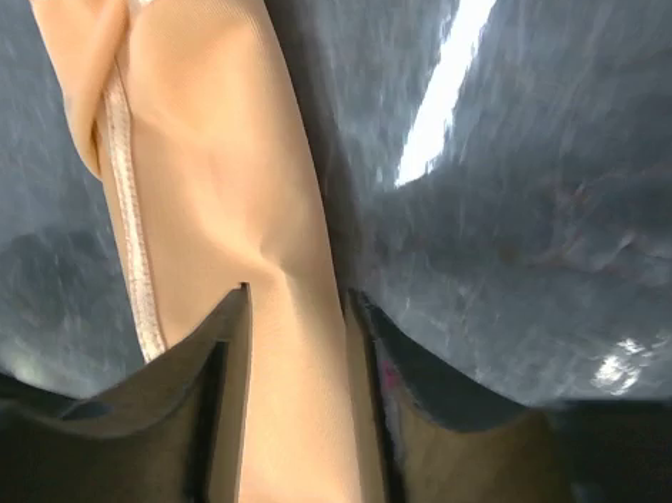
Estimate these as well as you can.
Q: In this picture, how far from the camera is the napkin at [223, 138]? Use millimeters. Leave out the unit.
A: 156
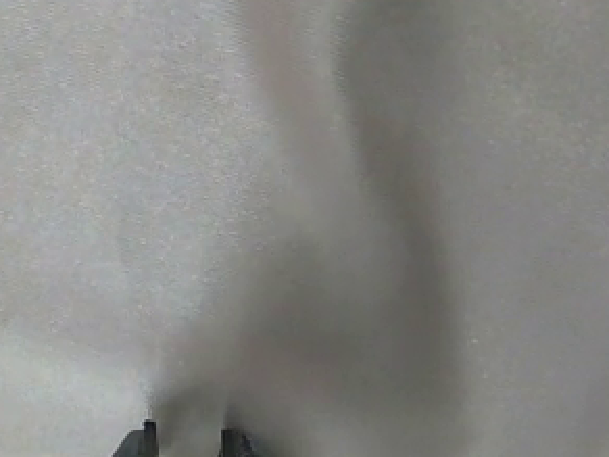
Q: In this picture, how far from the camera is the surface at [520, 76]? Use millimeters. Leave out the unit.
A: 132
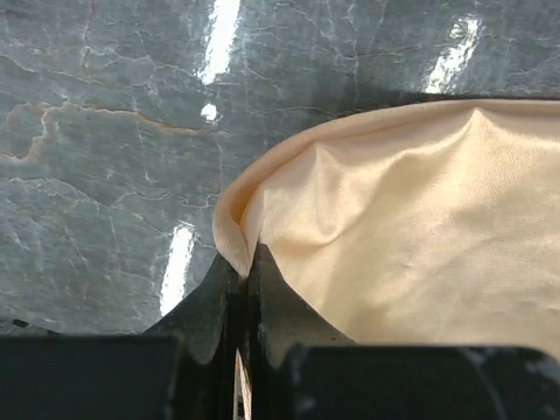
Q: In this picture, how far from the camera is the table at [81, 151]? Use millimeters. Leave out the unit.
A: 227
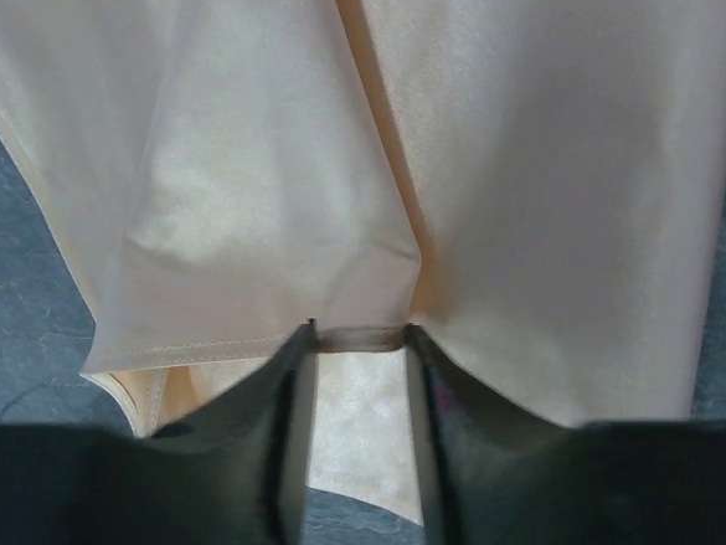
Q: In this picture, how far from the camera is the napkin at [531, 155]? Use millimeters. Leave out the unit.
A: 122
